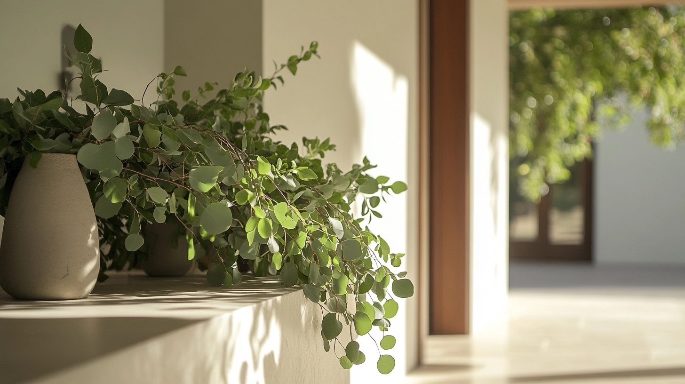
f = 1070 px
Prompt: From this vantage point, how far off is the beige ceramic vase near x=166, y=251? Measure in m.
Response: Along the camera's viewing axis, the beige ceramic vase near x=166, y=251 is 2.6 m out.

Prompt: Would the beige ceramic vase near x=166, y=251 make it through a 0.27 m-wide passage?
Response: yes

